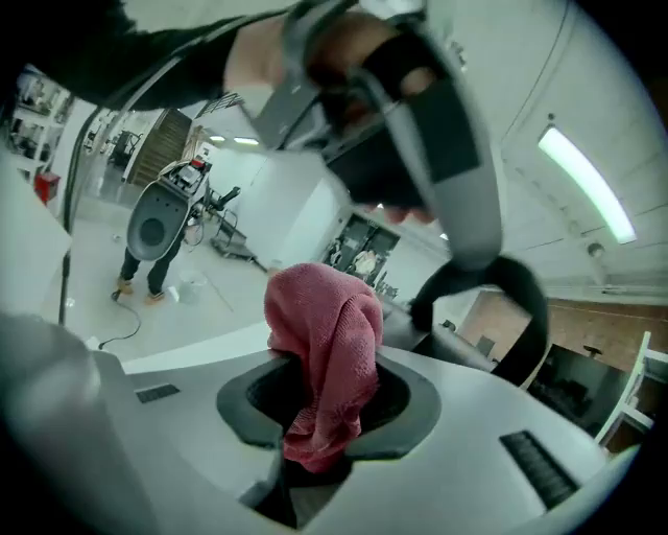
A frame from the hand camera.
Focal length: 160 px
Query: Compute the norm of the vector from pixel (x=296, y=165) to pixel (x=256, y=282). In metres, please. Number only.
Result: 2.778
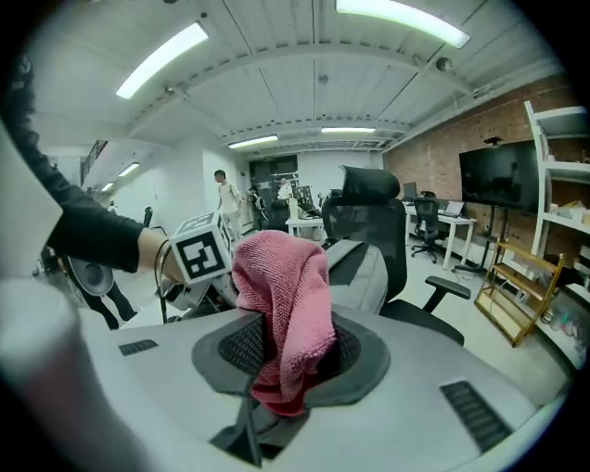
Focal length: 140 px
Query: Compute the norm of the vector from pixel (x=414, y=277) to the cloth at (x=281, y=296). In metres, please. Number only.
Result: 2.327
